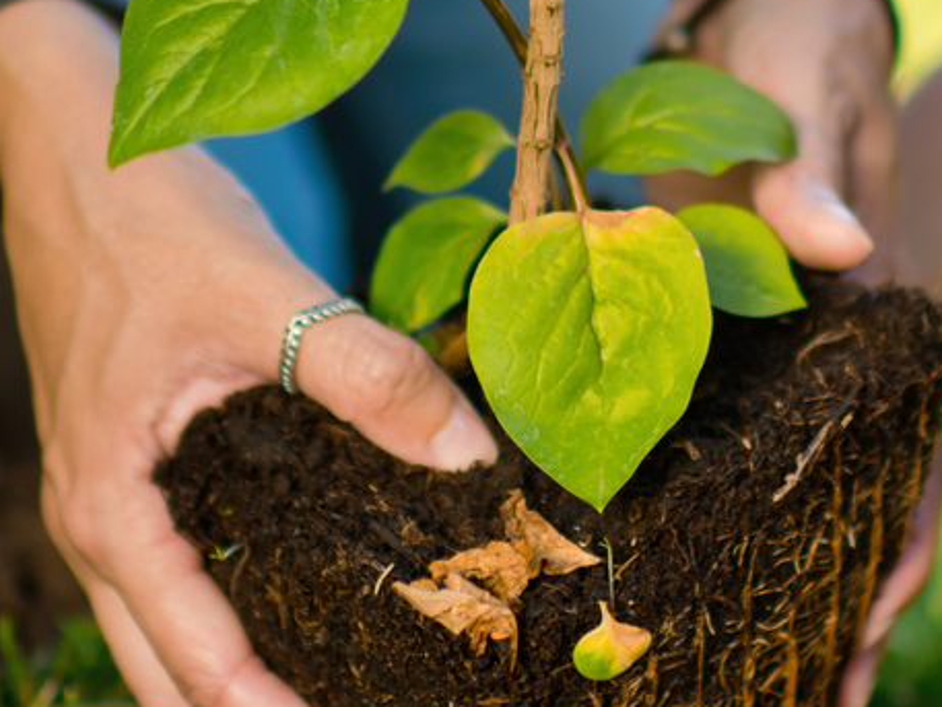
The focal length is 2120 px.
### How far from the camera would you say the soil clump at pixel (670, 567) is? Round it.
16in

